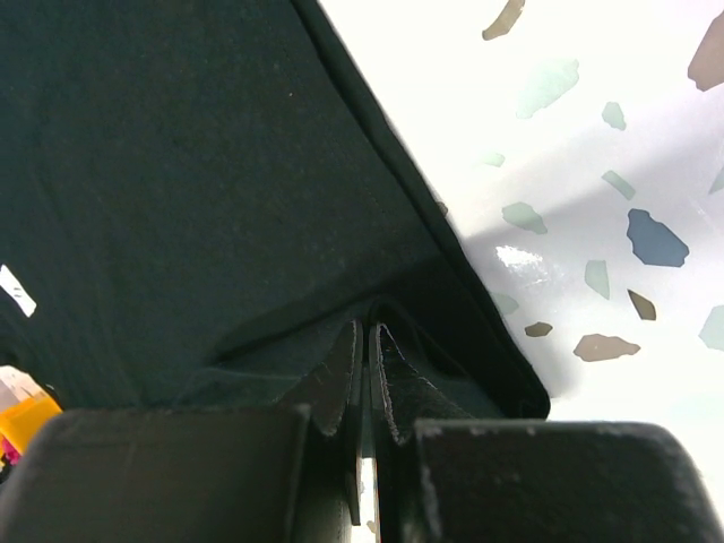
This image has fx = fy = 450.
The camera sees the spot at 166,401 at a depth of 38.4 cm.
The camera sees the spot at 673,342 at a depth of 14.3 cm.
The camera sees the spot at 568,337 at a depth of 16.1 cm.
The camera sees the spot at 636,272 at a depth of 13.8 cm.
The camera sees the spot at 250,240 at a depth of 22.3 cm.
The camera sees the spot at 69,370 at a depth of 48.6 cm.
